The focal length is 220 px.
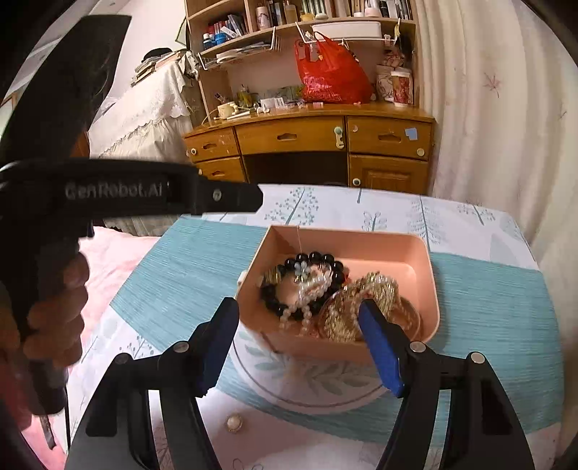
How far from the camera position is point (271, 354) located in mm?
204

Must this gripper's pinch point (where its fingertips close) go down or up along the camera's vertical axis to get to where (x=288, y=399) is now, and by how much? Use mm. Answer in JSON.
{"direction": "down", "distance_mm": 98}

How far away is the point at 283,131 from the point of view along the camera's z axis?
0.928 m

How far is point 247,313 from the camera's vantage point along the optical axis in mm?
213

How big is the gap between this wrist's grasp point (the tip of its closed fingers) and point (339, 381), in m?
0.107

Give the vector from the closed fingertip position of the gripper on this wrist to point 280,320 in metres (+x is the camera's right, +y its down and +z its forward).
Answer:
(-0.017, 0.041, 0.092)

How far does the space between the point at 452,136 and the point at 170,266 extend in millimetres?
839

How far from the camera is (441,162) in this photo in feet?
2.131

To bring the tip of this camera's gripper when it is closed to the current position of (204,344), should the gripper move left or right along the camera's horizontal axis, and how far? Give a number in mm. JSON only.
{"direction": "left", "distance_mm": 37}

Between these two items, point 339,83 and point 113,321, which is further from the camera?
point 339,83

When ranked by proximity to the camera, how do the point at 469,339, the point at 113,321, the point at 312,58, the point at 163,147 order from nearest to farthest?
the point at 469,339 < the point at 113,321 < the point at 312,58 < the point at 163,147

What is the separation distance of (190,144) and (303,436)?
4.625ft

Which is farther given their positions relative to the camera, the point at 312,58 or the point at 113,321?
the point at 312,58

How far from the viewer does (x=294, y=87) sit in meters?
1.238

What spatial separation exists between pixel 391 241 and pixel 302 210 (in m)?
0.164

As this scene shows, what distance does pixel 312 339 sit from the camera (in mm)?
166

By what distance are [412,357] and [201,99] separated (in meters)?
1.689

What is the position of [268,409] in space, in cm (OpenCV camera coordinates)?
(-2.5, 14.8, 16.0)

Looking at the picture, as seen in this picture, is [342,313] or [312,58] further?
[312,58]

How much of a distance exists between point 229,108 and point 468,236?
1.269m

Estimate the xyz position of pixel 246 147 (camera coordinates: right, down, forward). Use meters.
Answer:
(-0.255, -0.508, 1.041)

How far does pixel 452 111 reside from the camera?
488 millimetres

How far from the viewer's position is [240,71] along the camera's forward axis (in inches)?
48.38

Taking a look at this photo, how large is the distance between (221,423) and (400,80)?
49.64 inches

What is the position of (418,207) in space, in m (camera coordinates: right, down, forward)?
(0.202, -0.064, 0.326)

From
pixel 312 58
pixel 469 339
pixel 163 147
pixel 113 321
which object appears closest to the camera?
pixel 469 339

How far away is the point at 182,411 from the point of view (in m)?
0.044
